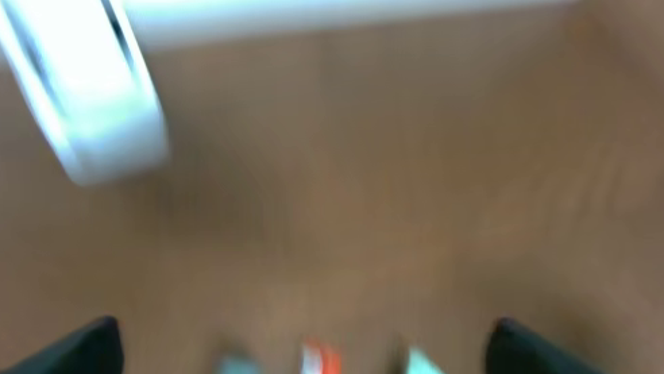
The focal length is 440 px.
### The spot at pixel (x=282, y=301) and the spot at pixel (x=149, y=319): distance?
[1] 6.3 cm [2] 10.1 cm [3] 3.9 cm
[2]

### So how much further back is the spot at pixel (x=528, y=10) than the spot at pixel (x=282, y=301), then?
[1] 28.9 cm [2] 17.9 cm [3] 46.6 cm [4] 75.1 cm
[1]

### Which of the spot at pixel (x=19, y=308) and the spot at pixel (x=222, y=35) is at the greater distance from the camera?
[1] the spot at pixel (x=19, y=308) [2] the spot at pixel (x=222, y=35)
[2]

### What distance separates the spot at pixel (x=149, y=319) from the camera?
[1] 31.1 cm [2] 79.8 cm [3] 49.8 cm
[1]

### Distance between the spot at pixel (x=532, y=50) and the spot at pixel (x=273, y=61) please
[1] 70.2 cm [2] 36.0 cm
[2]

